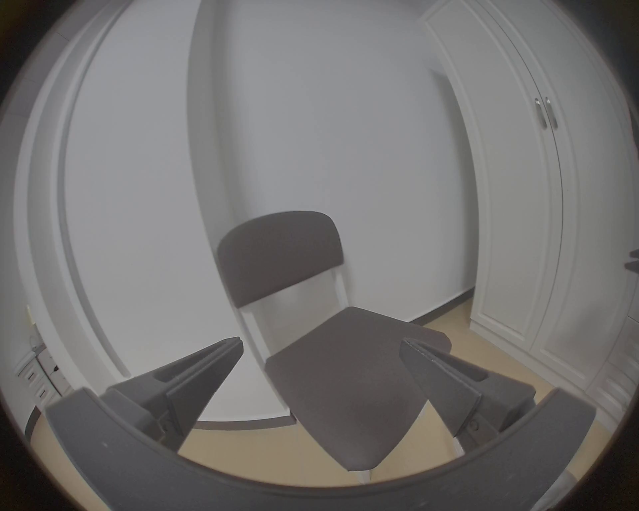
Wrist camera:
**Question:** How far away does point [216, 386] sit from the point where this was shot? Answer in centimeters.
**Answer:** 6.3cm.

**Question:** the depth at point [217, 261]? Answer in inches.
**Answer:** 15.2in.

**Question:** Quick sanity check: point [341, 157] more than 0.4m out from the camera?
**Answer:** Yes.

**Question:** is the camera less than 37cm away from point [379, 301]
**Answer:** No.

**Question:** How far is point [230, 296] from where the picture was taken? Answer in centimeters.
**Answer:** 40.8cm.

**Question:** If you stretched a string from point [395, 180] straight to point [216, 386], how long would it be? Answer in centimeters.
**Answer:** 86.7cm.

